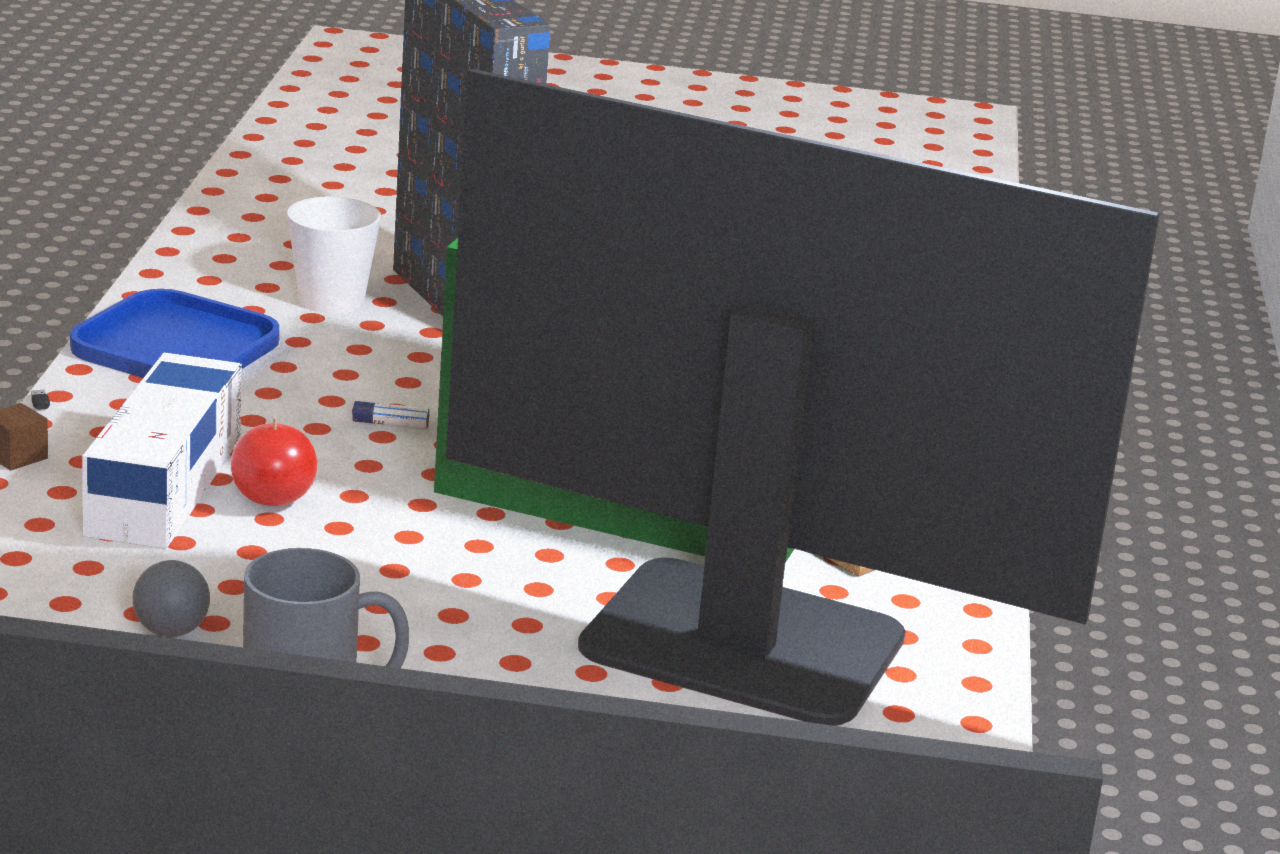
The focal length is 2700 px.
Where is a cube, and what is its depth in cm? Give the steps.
Position in the image: (22, 436)
Edge pixels: (23, 404), (23, 466)
Size in pixels = 466 - 404 = 62 px
True size ≈ 5.2 cm
Distance from the camera = focal length * true size / size in pixels = 2700 * 5.2 / 62 = 226.5 cm
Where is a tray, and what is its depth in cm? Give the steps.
Position in the image: (172, 330)
Edge pixels: (70, 339), (277, 322)
Size in pixels = sqrt((277 - 70)^2 + (339 - 322)^2) = 208 px
True size ≈ 19.0 cm
Distance from the camera = focal length * true size / size in pixels = 2700 * 19.0 / 208 = 246.6 cm
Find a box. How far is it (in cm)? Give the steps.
Position in the image: (161, 450)
Edge pixels: (113, 417), (210, 482)
Size in pixels = sqrt((210 - 113)^2 + (482 - 417)^2) = 117 px
True size ≈ 10.0 cm
Distance from the camera = focal length * true size / size in pixels = 2700 * 10.0 / 117 = 230.8 cm
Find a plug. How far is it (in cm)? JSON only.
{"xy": [40, 399], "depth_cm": 232.2}
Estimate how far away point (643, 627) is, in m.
2.051
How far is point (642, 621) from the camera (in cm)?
205.9
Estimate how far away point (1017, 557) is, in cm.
194.0
